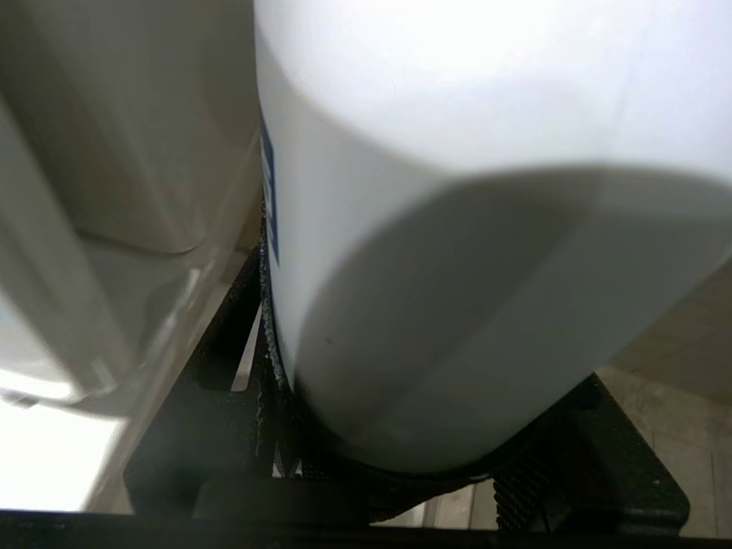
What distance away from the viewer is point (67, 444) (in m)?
0.220

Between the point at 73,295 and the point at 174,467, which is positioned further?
the point at 73,295

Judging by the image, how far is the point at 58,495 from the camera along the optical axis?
0.211m

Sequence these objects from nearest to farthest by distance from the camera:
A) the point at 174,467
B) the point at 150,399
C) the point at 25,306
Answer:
the point at 174,467
the point at 25,306
the point at 150,399

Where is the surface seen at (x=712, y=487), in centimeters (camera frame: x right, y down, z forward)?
(46.6, 28.7, 68.3)

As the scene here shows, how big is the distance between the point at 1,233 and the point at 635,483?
14.3 cm

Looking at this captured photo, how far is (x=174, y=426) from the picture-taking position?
69mm

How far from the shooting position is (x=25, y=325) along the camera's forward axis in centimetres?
13.9

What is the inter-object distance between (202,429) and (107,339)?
0.130 metres

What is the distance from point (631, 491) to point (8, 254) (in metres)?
0.144

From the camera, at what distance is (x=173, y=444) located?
6.6cm

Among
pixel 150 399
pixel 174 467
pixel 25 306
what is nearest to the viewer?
pixel 174 467

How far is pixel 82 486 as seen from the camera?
21.5 cm

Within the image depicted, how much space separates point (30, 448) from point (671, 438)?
0.770m

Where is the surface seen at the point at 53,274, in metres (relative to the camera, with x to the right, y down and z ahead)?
(-0.092, 0.000, 0.138)

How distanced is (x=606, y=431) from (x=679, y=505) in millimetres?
13

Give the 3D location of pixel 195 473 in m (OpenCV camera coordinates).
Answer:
(-0.023, 0.027, 0.064)

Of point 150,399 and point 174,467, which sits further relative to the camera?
point 150,399

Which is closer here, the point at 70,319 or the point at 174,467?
the point at 174,467

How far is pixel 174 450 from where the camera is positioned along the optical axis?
2.58 inches

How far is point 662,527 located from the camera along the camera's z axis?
0.068m

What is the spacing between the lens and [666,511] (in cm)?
6.7

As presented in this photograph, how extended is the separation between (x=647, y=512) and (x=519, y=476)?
0.068ft
